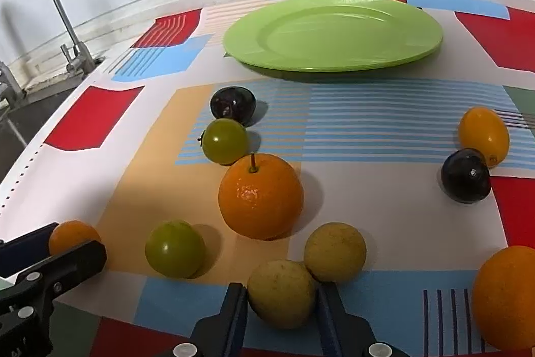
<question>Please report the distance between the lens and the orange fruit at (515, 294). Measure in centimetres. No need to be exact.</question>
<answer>8 cm from the camera.</answer>
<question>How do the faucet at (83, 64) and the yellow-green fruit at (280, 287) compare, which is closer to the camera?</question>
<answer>The closer one is the yellow-green fruit.</answer>
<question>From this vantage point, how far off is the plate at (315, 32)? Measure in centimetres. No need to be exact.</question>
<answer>28 cm, roughly.</answer>
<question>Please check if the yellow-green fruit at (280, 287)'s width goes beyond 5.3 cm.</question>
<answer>No</answer>
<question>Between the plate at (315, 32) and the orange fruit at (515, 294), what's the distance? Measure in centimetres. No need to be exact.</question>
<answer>About 29 cm.</answer>
